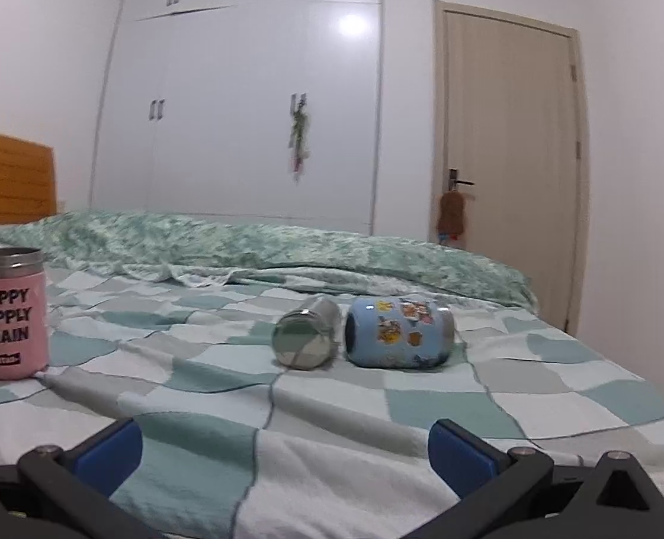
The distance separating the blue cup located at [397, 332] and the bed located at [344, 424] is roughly 0.2m.
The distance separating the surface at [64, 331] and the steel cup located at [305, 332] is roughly 0.3m.
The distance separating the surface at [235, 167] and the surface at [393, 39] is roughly 1.2m.
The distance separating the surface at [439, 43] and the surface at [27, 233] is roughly 2.3m.
